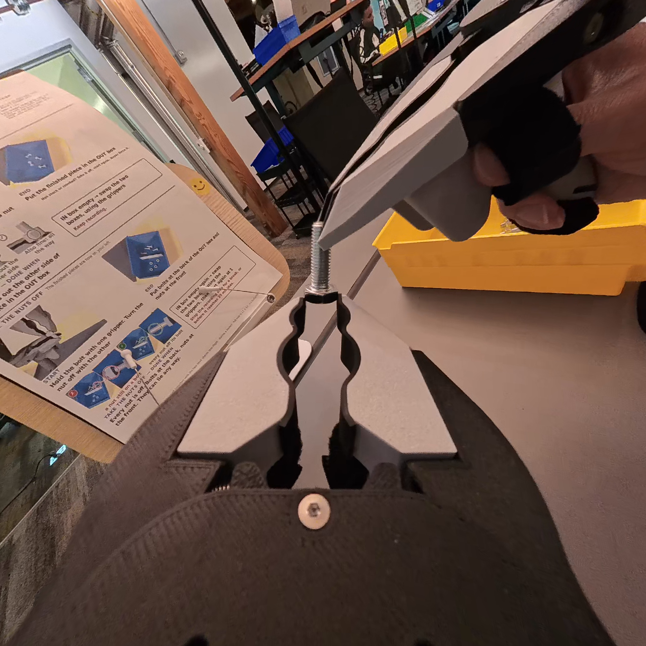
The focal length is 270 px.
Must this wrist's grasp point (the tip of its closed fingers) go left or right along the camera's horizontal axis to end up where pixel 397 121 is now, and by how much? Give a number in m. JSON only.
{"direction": "right", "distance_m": 0.034}

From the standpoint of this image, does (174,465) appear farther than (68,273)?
No

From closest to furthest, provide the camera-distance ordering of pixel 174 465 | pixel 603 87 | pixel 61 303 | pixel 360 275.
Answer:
pixel 174 465
pixel 603 87
pixel 61 303
pixel 360 275

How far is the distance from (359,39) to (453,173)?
4956mm

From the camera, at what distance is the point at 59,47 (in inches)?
104.18

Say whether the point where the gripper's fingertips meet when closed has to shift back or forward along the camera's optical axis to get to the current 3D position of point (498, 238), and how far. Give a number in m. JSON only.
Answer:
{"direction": "forward", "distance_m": 0.151}

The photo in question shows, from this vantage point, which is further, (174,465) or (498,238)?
(498,238)

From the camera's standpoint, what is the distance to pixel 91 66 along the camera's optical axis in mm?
2825

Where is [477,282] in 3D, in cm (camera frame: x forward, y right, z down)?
(37.9, 21.7, -5.7)

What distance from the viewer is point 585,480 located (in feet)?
0.72

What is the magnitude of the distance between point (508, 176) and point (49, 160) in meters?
0.45

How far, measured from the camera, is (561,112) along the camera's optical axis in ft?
0.30

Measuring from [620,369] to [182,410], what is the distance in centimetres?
36.9

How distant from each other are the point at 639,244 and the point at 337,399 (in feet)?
1.15

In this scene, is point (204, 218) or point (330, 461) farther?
point (204, 218)

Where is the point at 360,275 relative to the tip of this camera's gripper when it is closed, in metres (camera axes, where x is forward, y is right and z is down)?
(0.413, 0.080, -0.084)

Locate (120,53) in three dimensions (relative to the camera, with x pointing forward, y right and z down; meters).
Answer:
(3.254, -2.430, -3.234)

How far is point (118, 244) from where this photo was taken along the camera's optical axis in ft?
1.04

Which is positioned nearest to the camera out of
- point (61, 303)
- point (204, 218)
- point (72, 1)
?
point (61, 303)

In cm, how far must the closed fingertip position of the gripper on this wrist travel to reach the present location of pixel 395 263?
31.1

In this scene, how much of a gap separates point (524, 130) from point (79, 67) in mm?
4648

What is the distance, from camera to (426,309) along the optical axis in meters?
0.42

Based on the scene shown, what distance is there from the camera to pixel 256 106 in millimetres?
1635

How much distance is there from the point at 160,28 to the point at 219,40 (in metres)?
3.77

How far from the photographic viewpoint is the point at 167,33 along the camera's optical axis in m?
3.74

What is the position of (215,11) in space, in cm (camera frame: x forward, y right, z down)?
(414.1, -164.3, -475.8)

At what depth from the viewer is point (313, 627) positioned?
0.125ft
